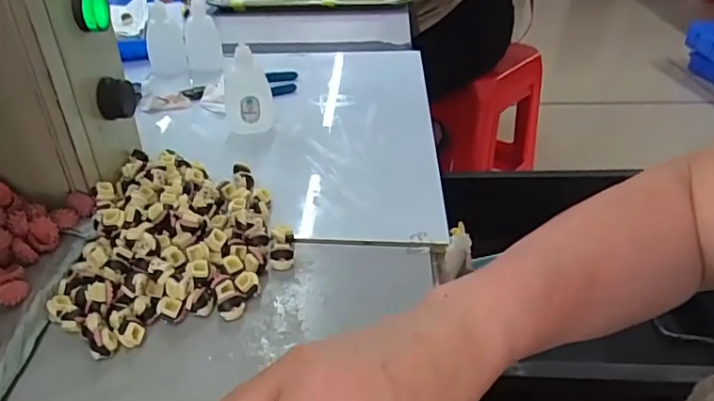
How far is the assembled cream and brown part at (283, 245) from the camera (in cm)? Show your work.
Opposite edges: (281, 225), (281, 270)
Actual span ~ 3.1 cm
Span in the image = 270 - 225 = 45 px
Focal length ~ 540 px
Distance = focal length * actual span / span in the image = 540 * 3.1 / 45 = 37.2 cm
